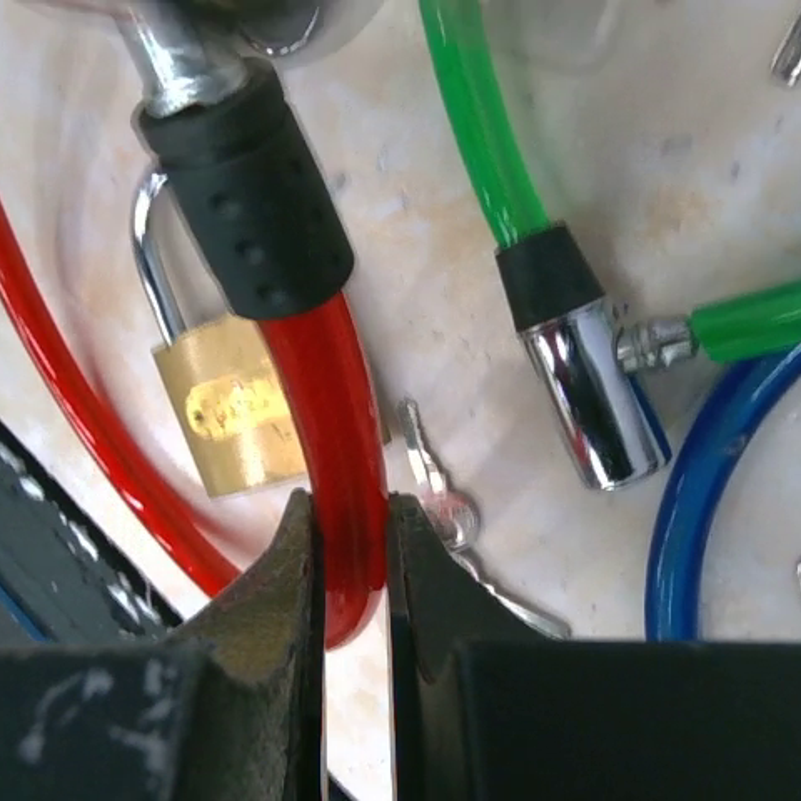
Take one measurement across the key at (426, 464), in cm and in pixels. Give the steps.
True size ≈ 4.2 cm
Edges: (397, 410), (471, 545)
Apparent size = √((471 − 397)² + (545 − 410)²) = 154 px
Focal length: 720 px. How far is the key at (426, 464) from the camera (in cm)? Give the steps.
Depth = focal length × true size ÷ apparent size = 720 × 4.2 ÷ 154 = 19.6 cm
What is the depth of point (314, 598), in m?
0.089
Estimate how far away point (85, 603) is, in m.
0.289
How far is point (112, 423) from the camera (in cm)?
24.9
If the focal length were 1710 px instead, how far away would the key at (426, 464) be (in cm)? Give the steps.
Depth = focal length × true size ÷ apparent size = 1710 × 4.2 ÷ 154 = 46.6 cm
